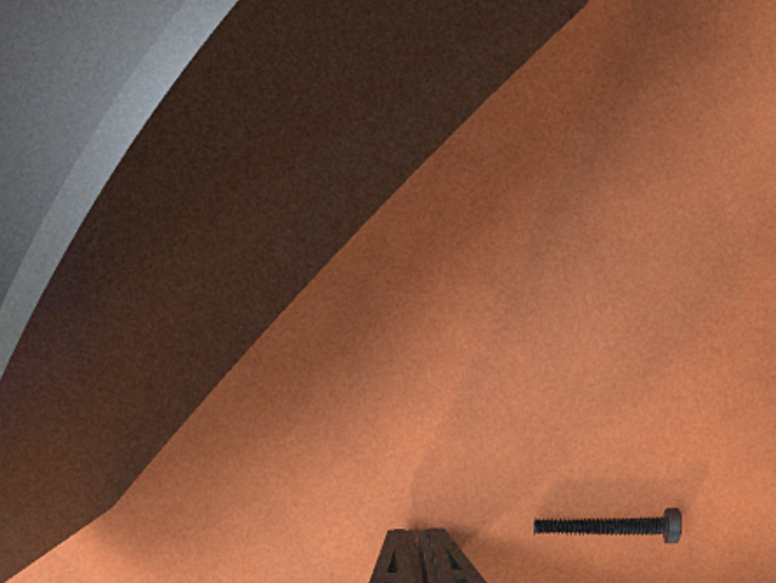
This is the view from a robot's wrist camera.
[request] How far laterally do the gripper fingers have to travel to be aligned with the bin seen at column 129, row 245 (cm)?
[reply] Should be 3.5 cm left.
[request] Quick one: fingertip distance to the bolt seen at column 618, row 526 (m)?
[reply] About 0.045 m from the bolt seen at column 618, row 526.
